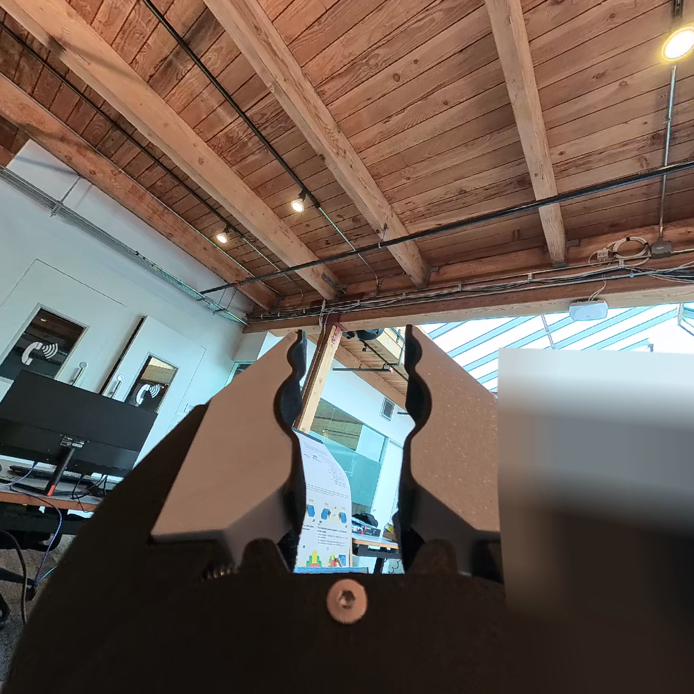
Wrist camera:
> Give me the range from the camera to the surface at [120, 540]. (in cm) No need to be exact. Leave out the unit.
6
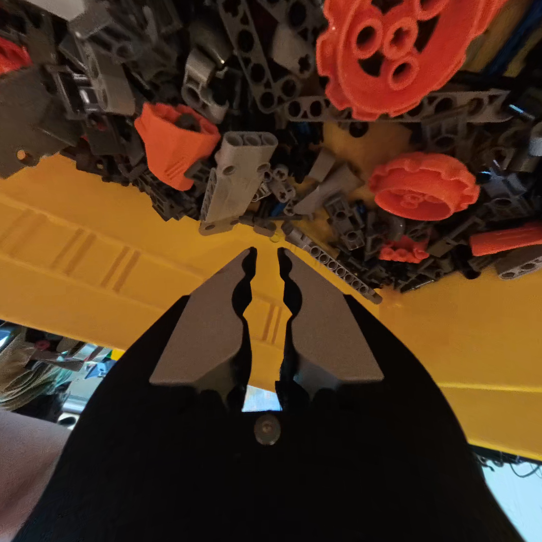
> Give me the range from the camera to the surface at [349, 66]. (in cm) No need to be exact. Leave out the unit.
6
